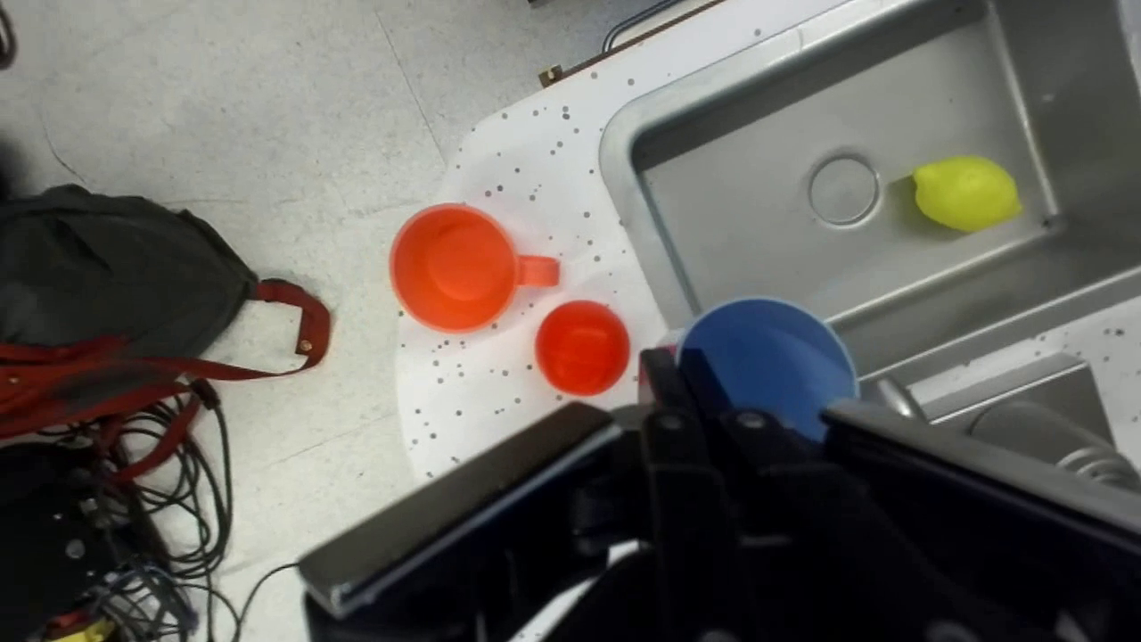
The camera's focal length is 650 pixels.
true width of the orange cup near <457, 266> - 5.9 centimetres
